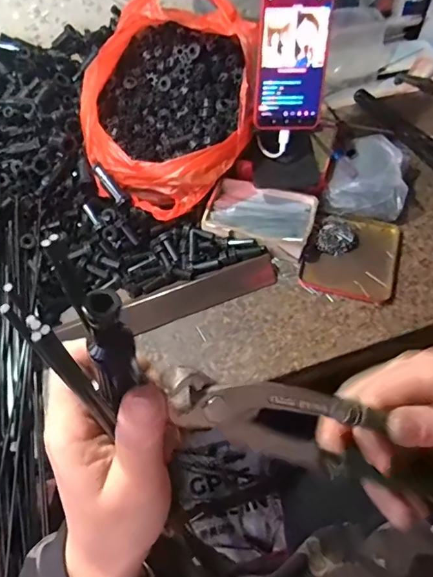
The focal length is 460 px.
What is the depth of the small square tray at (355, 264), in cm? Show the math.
Opposite edges: (302, 252), (398, 267)
True span ~ 11.7 cm
Apparent span = sqrt((398 - 302)**2 + (267 - 252)**2) = 97 px
Depth = focal length * true span / apparent span = 460 * 11.7 / 97 = 55.5 cm
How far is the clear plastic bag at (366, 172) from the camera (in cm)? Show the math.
Opposite edges: (377, 134), (377, 220)
True span ~ 11.0 cm
Apparent span = 220 - 134 = 86 px
Depth = focal length * true span / apparent span = 460 * 11.0 / 86 = 58.8 cm
